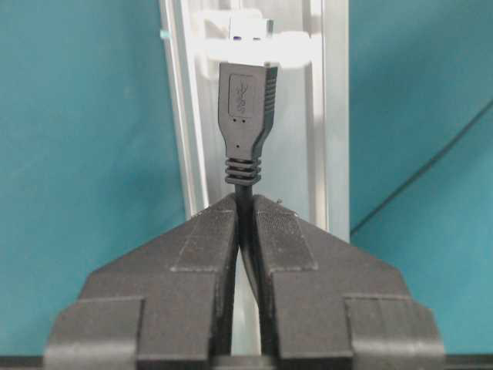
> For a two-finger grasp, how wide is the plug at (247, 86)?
1.6 cm
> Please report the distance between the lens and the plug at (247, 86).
14.4 cm
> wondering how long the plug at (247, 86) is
3.5 cm
